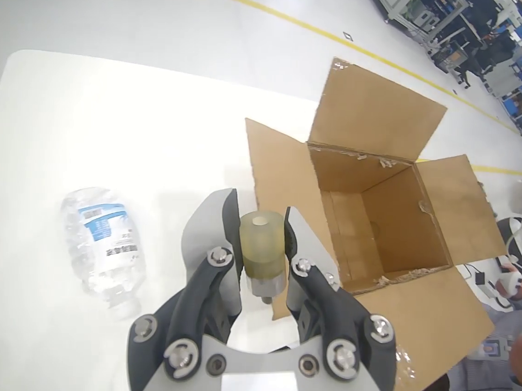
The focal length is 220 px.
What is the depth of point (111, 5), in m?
1.19
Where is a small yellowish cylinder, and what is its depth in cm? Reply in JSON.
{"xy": [262, 242], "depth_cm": 10.7}
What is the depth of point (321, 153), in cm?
37.1
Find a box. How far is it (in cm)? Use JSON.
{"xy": [374, 109], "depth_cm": 35.2}
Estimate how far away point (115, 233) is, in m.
0.28
